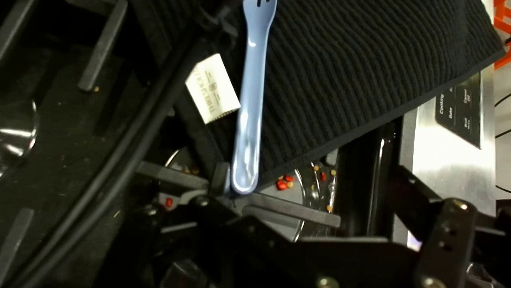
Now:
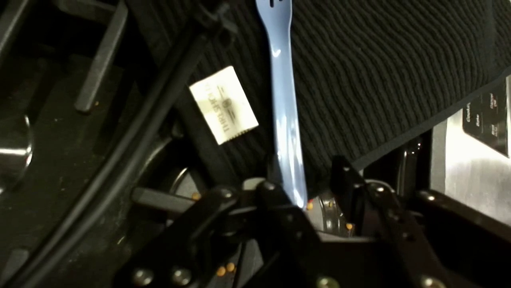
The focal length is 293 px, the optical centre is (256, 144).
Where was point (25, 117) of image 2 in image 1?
[32, 101]
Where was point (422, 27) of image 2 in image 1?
[395, 24]
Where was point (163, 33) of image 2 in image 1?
[158, 23]
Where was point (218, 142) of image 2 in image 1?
[205, 122]
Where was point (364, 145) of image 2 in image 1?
[338, 128]
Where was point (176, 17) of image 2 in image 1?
[170, 9]
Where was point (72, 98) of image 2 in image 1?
[74, 82]
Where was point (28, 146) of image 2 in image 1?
[34, 127]
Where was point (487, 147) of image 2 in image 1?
[459, 138]
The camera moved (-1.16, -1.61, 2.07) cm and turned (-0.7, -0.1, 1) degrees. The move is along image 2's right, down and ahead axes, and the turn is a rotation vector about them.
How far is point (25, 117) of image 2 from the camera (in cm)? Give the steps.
Same point in image 1: (32, 101)
Lens distortion: small
With the camera's turn undone = (32, 101) rotated by (0.7, 0.1, -1) degrees = (32, 101)
Disparity in y = 101 - 117 = -16 px
Pixels from centre = 101 - 144 = -43 px
Depth = (focal length · move down - pixels from centre · move ahead) / disparity = (293 · (-1.61) - (-43) · 2.07) / (-16) = (-471.73 - (-89.01)) / (-16) = -382.72 / (-16) = 23.9 cm
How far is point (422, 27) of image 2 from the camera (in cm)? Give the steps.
Same point in image 1: (395, 24)
Lens distortion: small
With the camera's turn undone = (395, 24) rotated by (0.7, 0.1, -1) degrees = (394, 17)
Disparity in x = 394 - 422 = -28 px
Pixels from centre = 394 - 256 = 138 px
Depth = (focal length · move right - pixels from centre · move ahead) / disparity = (293 · (-1.16) - 138 · 2.07) / (-28) = (-339.88 - 285.66) / (-28) = -625.54 / (-28) = 22.3 cm
